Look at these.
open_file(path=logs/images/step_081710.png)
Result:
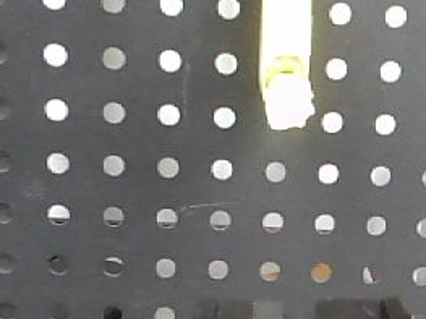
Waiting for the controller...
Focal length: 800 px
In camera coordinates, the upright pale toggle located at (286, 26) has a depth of 215 mm.
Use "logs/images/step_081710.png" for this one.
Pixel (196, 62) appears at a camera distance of 233 mm.
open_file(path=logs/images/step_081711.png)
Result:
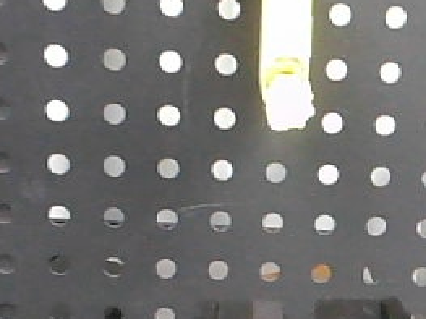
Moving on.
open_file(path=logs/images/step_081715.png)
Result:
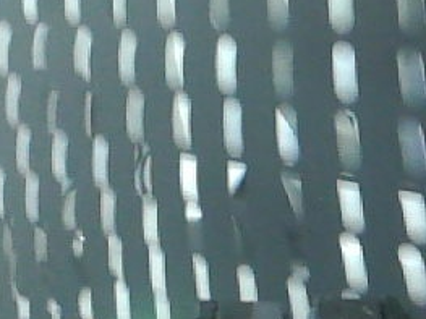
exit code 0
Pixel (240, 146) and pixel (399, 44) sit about 52 mm from each other.
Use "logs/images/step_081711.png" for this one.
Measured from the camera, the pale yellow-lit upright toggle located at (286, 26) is 209 mm away.
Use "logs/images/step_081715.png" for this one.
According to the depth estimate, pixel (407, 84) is 172 mm from the camera.
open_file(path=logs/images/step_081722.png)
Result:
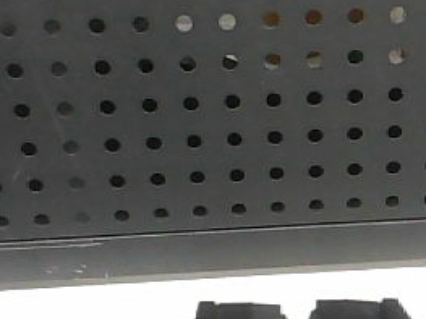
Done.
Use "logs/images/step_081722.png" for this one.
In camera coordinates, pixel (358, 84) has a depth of 310 mm.
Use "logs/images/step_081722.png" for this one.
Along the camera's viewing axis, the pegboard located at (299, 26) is 301 mm out.
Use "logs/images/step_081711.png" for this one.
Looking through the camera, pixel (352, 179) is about 238 mm away.
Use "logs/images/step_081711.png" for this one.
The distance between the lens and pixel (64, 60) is 232 mm.
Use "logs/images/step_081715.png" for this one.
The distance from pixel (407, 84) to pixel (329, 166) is 29 mm.
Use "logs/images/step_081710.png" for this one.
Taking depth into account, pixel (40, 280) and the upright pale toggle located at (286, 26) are 109 mm apart.
